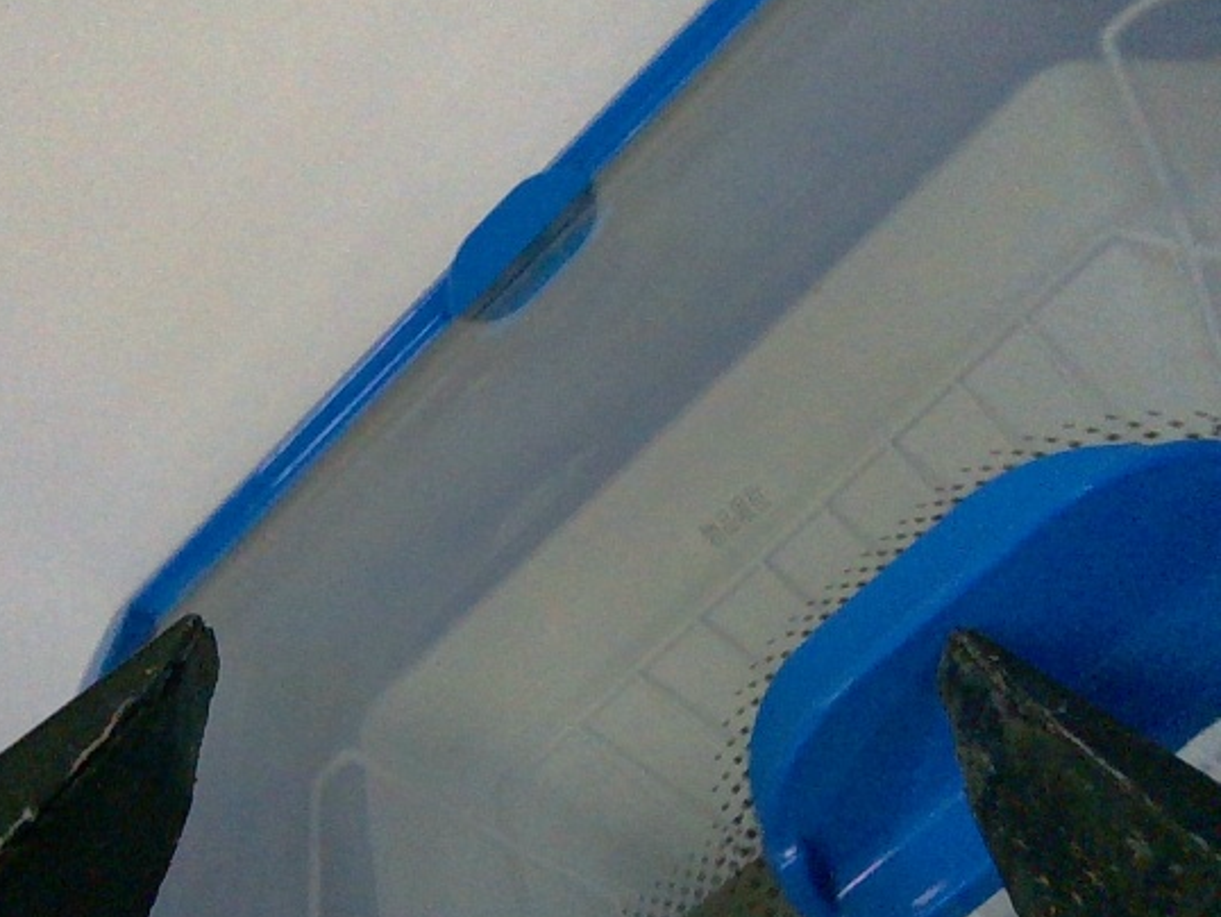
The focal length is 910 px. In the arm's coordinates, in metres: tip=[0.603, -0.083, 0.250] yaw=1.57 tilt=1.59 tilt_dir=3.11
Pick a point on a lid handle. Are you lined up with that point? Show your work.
Lid handle: at (881, 675)
Spot straight below the gripper: (724, 779)
Error right in the picture ~ 0.024 m
Error up in the picture ~ -0.005 m (measured parallel to the ground, though from here the point appears above the landing spot)
Picture right, in the arm's axes = (cos(yaw), sin(yaw)) = (cos(1.57), sin(1.57)) = (0.001, 1.000)
Picture up, in the arm's axes = (-sin(yaw), cos(yaw)) = (-1.000, 0.001)
Move = error right * picture right + error up * picture up = 0.024 * (0.001, 1.000) + (-0.005) * (-1.000, 0.001) = (0.005, 0.024) m
Goal = tip + move = (0.603, -0.083) + (0.005, 0.024) = (0.608, -0.059) m
Distance to move = sqrt(0.005**2 + 0.024**2) = 0.025 m
Lined up (within 0.02 m)? 0.025 >= 0.02, so no
